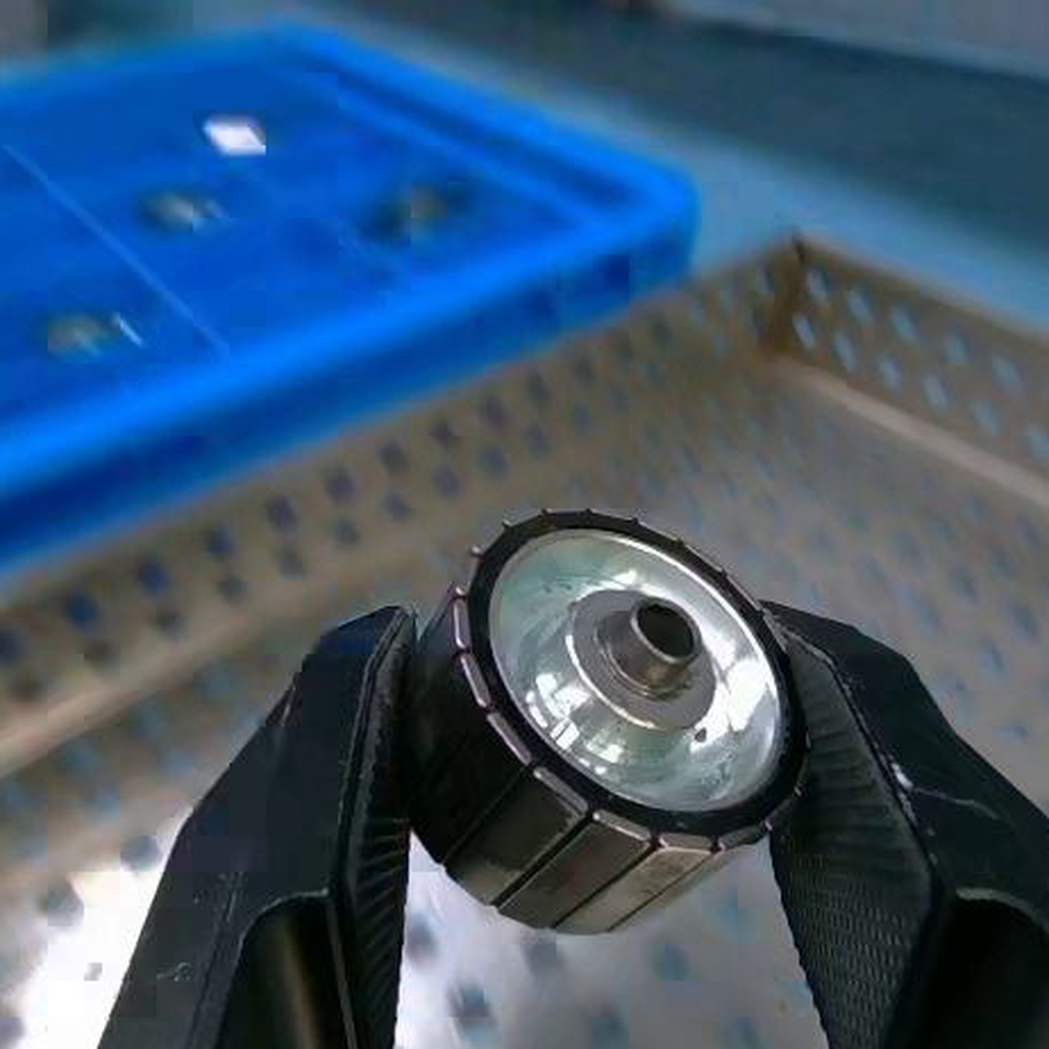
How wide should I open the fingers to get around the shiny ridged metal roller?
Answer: Around 0.040 m
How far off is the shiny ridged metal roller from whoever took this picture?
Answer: Around 0.075 m
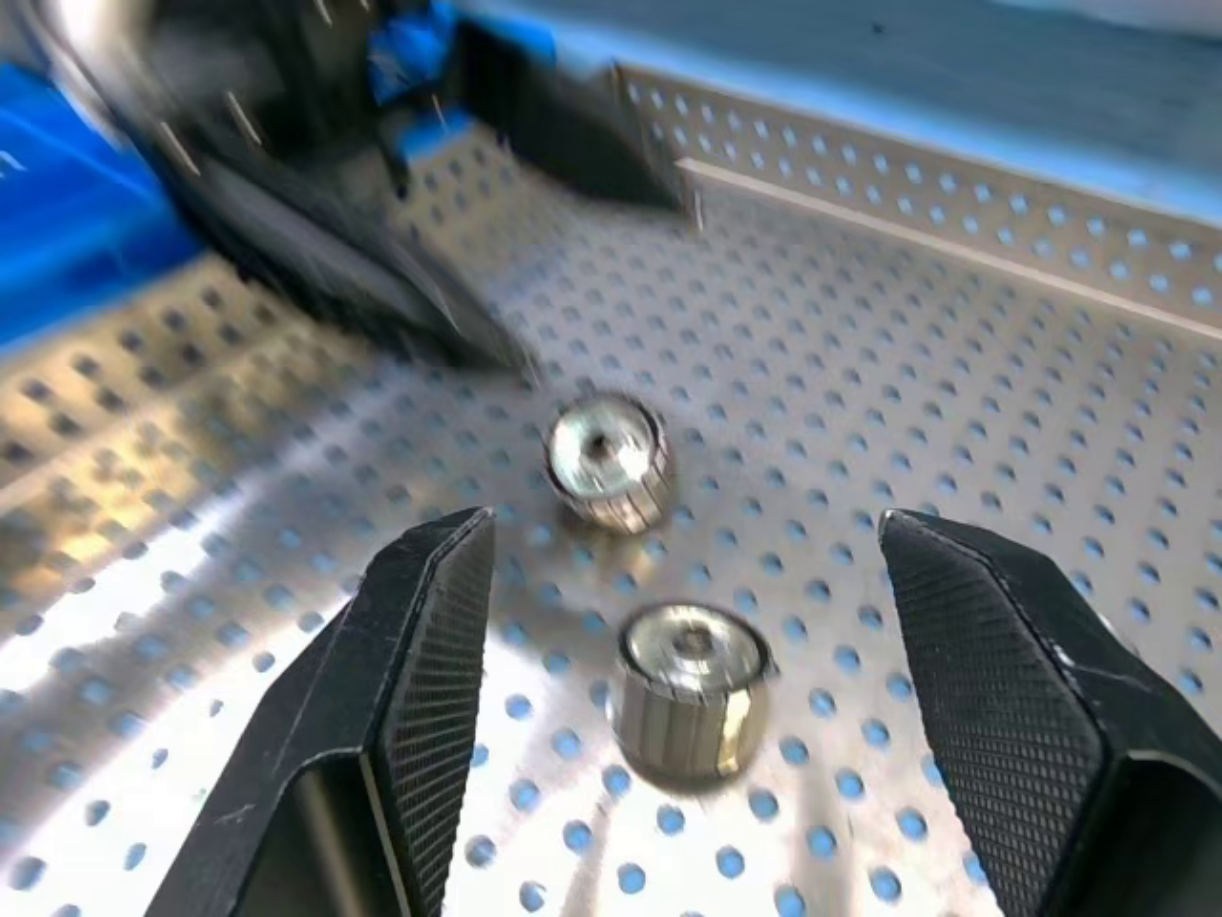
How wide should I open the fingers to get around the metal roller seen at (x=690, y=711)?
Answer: Around 0.034 m
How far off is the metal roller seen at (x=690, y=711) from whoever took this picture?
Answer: Around 0.166 m
